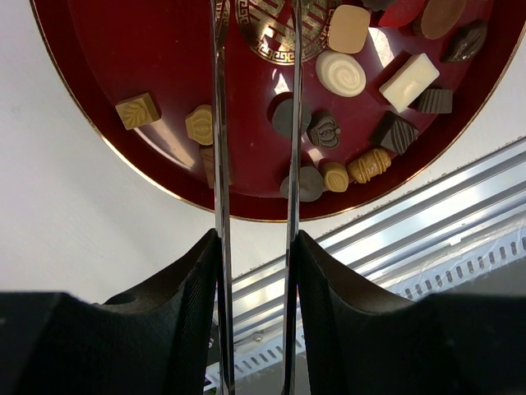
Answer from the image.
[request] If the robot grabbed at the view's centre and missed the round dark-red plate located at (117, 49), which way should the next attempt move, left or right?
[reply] left
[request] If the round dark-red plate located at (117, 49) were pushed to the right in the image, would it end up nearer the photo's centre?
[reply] yes
